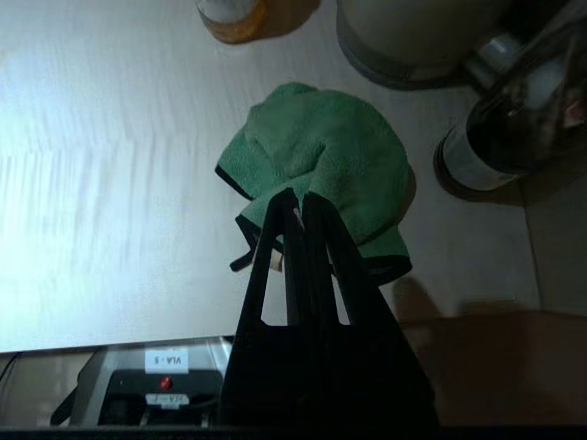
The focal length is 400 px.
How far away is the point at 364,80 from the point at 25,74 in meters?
0.362

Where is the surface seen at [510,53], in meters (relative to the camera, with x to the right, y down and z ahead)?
(0.169, -0.130, 0.316)

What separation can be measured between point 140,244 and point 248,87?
19.1 cm

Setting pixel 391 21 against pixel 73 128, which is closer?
pixel 391 21

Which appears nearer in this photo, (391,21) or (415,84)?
(391,21)

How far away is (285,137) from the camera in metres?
0.325

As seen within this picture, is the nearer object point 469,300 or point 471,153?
point 471,153

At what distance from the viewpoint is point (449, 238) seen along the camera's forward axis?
1.199ft

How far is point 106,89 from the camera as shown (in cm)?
40.4

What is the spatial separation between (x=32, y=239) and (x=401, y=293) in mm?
367

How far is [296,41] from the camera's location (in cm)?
40.3

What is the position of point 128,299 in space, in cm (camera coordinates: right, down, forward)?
(-16.2, 7.7, 37.4)

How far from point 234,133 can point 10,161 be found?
24.0 centimetres

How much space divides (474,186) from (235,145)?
0.209 meters

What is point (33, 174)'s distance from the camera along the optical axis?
39.4cm

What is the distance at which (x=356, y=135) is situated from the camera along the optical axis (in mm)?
303

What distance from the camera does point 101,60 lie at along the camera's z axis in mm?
409

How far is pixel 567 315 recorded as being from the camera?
328 millimetres

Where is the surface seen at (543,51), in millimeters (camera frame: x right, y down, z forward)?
(134, -91, 218)

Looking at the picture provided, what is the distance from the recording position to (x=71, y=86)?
1.332 feet

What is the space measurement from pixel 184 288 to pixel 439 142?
0.915ft
